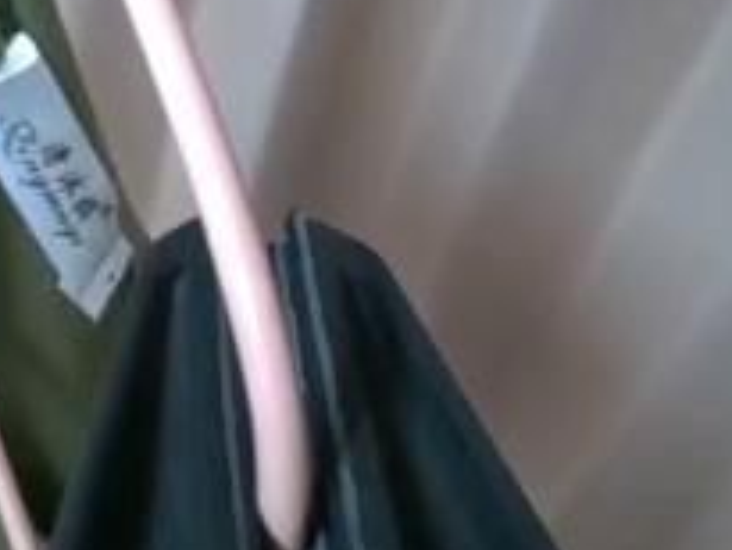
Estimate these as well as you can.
Are the camera and the point at 341,80 less than 400 mm apart?
Nope.
Estimate the extra distance from the camera to the point at 690,412 compared with the point at 723,69. Answer in millimetres. No need to be exact.
122
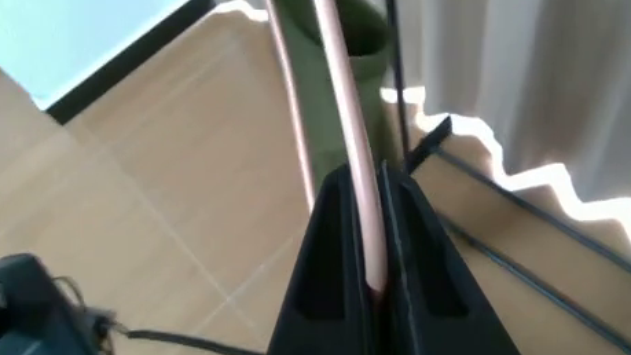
Are the camera and the point at 172,143 less than 2900 mm apart?
Yep.
Estimate the extra distance from the camera to the point at 80,164 compared with the point at 484,36. Answer in millimetres. No need to be exact.
685
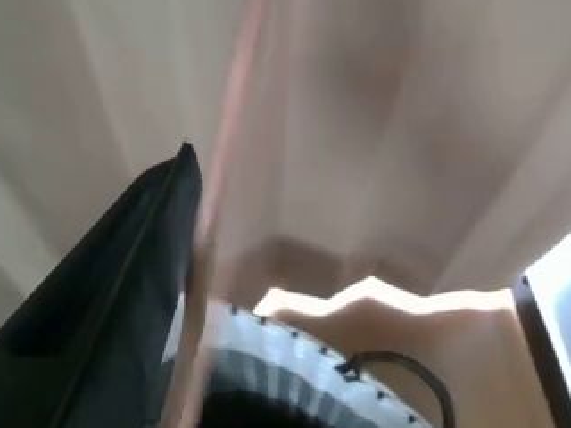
Are the camera and the point at 216,54 less than 1000 mm apart?
Yep.
Estimate the extra distance from the camera to the point at 88,205 compared with the point at 559,59. Answer in millimetres. No need to be exact.
128
